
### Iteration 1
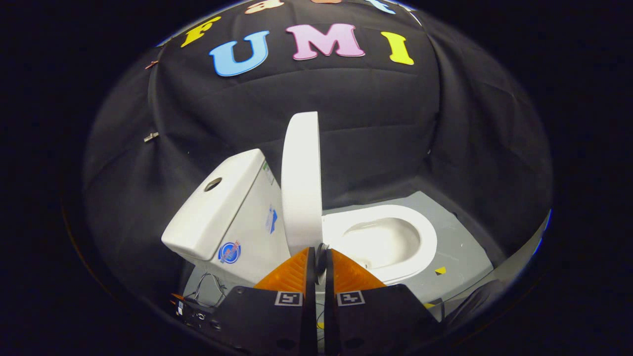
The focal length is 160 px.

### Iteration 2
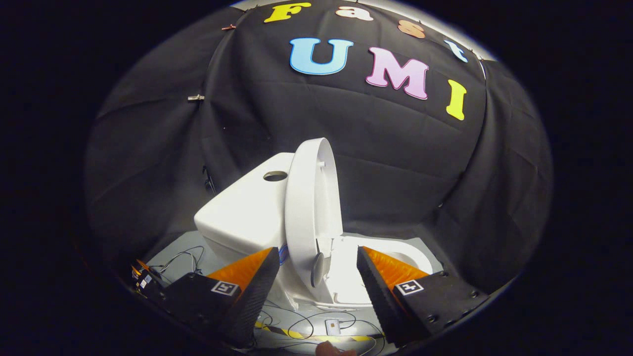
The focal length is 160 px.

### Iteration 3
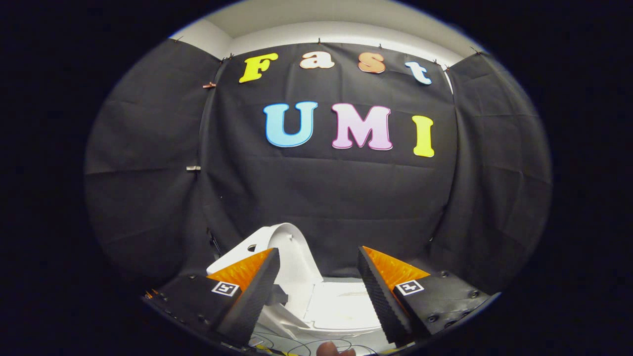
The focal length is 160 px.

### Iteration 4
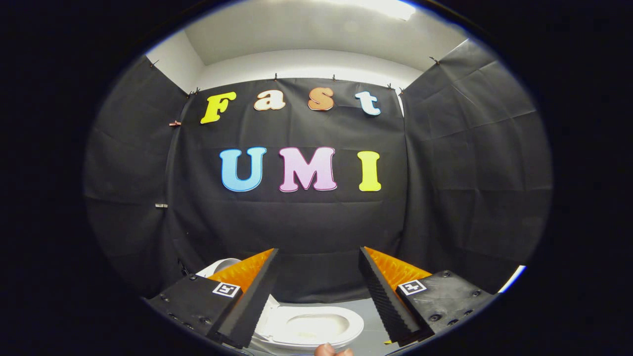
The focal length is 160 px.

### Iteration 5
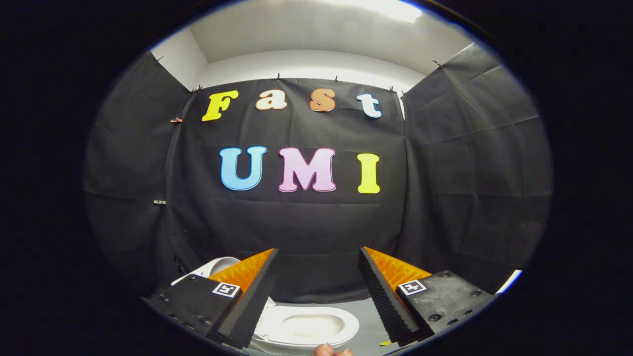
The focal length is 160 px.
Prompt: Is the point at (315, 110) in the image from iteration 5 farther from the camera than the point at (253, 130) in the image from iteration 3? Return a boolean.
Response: True

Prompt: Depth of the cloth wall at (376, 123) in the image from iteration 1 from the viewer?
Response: 79.4 centimetres

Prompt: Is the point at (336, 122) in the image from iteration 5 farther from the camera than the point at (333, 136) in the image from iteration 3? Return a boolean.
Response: True

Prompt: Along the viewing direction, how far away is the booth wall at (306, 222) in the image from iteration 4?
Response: 97.1 centimetres

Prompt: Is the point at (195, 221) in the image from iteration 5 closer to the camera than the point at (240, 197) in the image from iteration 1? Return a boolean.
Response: False

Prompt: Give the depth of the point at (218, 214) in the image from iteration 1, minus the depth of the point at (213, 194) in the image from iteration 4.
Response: -68.7 centimetres

